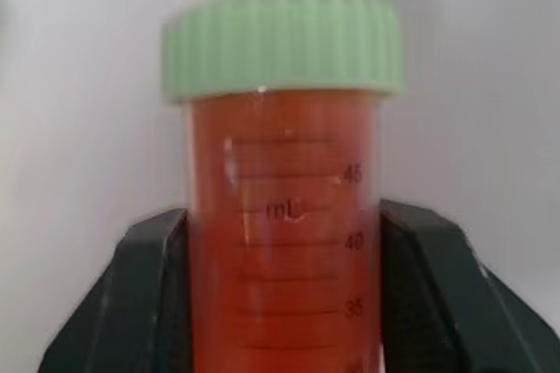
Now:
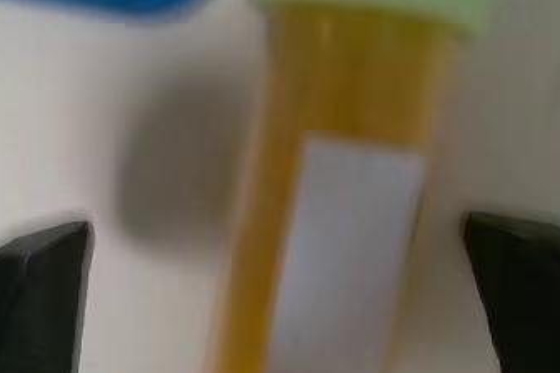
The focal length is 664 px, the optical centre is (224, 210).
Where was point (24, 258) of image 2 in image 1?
on the gripper
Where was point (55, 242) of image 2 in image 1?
on the gripper
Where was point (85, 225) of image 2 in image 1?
on the gripper
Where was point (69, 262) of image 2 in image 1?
on the gripper
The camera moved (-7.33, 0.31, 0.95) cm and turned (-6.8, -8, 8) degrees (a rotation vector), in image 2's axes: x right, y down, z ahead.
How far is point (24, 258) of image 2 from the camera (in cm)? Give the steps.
Same point in image 1: it moves with the camera, so can't triangulate
Depth by eye ≈ 7.9 cm
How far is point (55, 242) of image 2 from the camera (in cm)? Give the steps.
Same point in image 1: it moves with the camera, so can't triangulate
Depth by eye ≈ 8.8 cm
